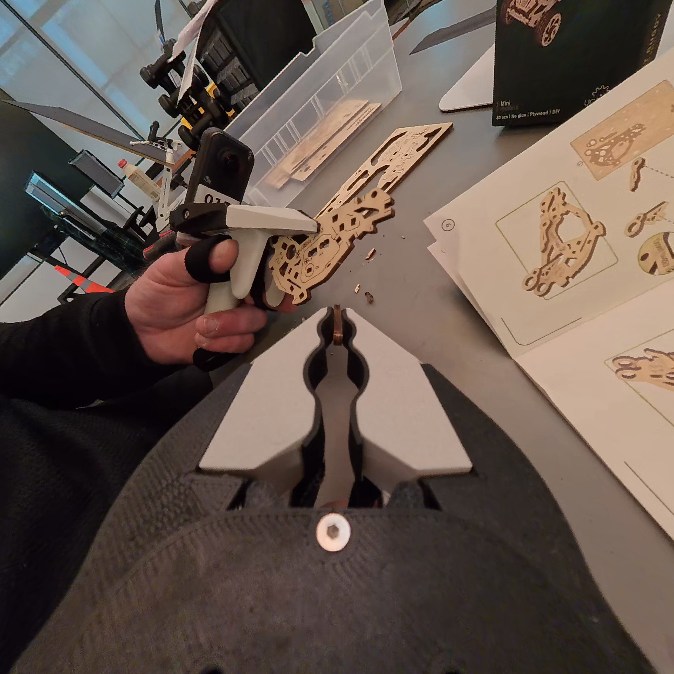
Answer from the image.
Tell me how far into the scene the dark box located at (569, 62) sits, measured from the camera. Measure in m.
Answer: Around 0.185 m
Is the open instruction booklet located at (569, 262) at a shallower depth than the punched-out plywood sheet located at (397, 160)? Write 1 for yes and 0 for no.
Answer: 1
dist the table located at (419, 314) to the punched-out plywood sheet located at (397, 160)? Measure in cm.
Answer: Around 21.6 cm
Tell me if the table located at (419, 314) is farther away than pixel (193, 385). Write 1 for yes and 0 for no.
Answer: 0
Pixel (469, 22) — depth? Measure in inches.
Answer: Around 16.7 in
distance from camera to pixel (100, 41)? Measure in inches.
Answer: Around 129.7 in
